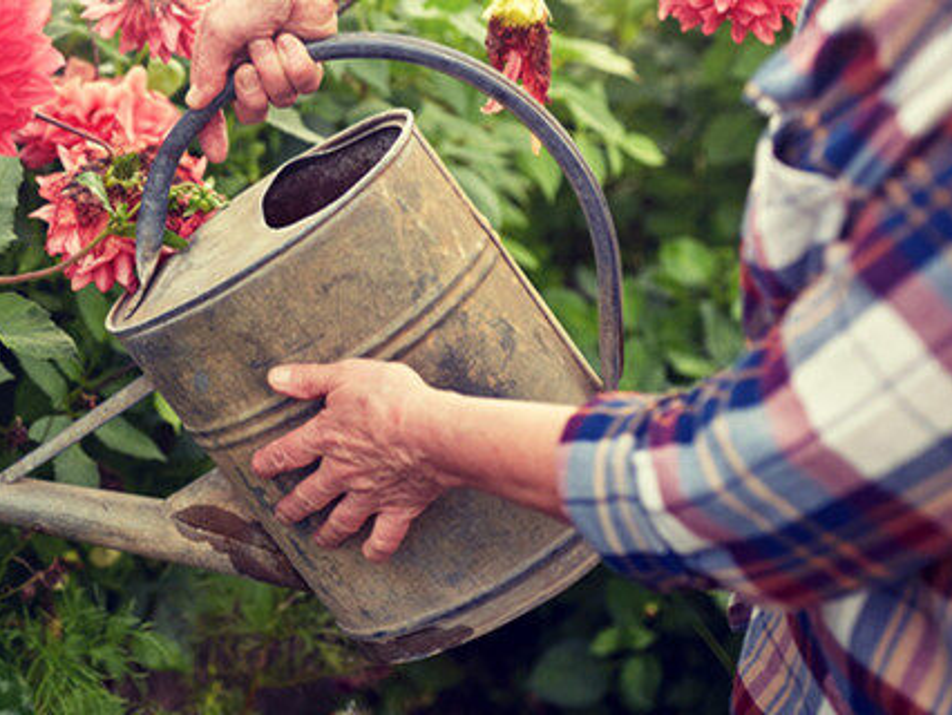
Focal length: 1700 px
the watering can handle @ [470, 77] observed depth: 113.5 centimeters
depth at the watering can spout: 126.1 centimeters
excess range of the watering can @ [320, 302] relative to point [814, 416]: 23.0 centimeters
